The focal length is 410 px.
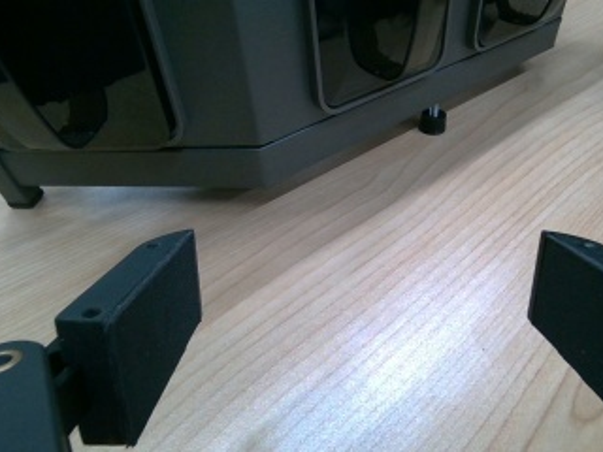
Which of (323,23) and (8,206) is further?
(8,206)

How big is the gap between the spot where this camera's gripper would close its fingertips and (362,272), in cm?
4.7

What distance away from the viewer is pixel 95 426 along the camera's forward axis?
0.068 meters

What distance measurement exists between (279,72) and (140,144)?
59 millimetres

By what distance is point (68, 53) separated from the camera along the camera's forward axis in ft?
0.437

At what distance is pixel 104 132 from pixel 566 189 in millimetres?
201

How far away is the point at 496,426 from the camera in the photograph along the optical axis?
111 mm

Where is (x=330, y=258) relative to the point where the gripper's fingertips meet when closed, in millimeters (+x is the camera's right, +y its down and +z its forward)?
(-5, 6, 51)

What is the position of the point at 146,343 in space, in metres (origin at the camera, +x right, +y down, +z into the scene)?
(-0.027, 0.021, 0.073)

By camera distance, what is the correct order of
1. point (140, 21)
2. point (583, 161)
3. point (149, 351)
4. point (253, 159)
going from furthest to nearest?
point (583, 161)
point (253, 159)
point (140, 21)
point (149, 351)

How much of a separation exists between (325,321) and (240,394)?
36 millimetres

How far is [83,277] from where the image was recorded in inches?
6.52

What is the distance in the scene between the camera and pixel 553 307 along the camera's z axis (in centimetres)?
8.5

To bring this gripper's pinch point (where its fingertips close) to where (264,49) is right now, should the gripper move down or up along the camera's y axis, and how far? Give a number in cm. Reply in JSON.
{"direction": "up", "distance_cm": 6.9}

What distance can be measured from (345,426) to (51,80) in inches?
5.46

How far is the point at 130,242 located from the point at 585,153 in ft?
0.752

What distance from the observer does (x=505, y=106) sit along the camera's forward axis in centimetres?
24.9

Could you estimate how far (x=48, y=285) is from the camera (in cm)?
16.4

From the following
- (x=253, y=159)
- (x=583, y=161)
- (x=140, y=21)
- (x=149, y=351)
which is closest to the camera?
(x=149, y=351)

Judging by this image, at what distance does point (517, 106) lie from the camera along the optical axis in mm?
248

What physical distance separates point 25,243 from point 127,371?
0.486ft

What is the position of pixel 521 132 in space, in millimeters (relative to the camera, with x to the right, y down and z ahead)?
(125, -53, 225)

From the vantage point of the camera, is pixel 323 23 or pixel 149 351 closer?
pixel 149 351

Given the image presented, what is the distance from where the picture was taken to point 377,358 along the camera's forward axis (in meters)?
0.130

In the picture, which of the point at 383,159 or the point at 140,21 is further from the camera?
the point at 383,159

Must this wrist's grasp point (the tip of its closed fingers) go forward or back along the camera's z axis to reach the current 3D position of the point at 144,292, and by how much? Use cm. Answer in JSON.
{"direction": "back", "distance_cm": 4.0}

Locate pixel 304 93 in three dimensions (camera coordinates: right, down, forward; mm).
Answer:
(1, -52, 161)
